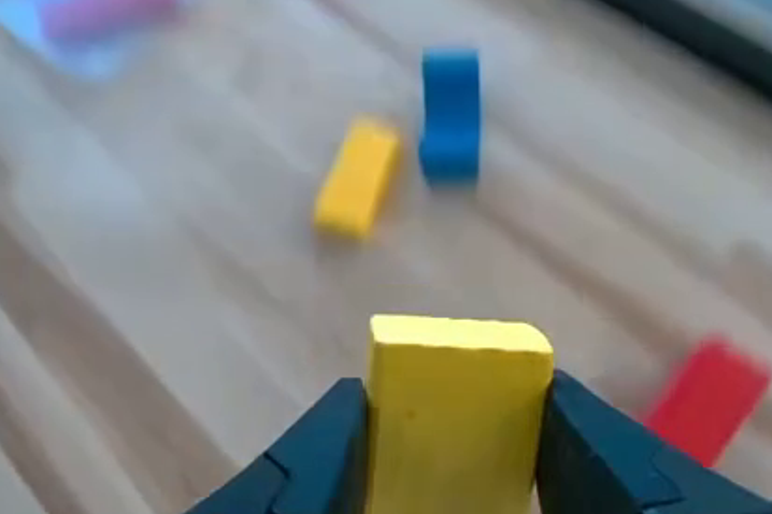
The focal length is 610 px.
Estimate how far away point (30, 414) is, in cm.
33.1
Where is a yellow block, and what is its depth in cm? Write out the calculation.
Pixel: (356, 189)
Endpoints: (336, 233), (381, 124)
Apparent size = √((381 − 336)² + (233 − 124)²) = 118 px
Physical size ≈ 6.6 cm
Depth = focal length × physical size / apparent size = 610 × 6.6 / 118 = 34.1 cm
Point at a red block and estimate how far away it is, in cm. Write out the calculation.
Pixel: (716, 389)
Endpoints: (678, 376), (741, 422)
Apparent size = √((741 − 678)² + (422 − 376)²) = 78 px
Physical size ≈ 3.0 cm
Depth = focal length × physical size / apparent size = 610 × 3.0 / 78 = 23.5 cm
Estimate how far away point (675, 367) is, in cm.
28.3
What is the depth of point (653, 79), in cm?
33.0
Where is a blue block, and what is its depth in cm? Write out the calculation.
Pixel: (451, 139)
Endpoints: (450, 49), (450, 180)
Apparent size = 180 − 49 = 131 px
Physical size ≈ 7.0 cm
Depth = focal length × physical size / apparent size = 610 × 7.0 / 131 = 32.6 cm
